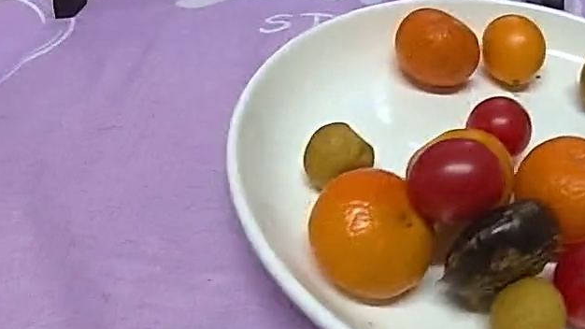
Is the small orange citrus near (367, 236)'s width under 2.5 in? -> yes
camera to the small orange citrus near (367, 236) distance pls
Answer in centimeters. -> 18.0 cm
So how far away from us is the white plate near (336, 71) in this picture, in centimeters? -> 27.9 cm
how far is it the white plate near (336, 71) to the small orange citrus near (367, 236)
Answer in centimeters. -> 12.7 cm
